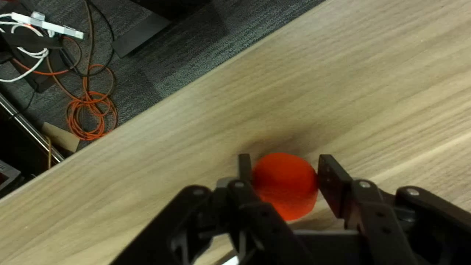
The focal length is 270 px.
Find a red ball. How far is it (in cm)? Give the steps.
Pixel: (287, 183)
Endpoints: (260, 158), (313, 207)
Span in the image = √((313 - 260)² + (207 - 158)²) = 72 px
Actual span ≈ 4.4 cm
Depth = focal length · actual span / span in the image = 270 · 4.4 / 72 = 16.5 cm
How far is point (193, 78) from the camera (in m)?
1.25
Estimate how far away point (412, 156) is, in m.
0.19
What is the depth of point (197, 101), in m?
0.18
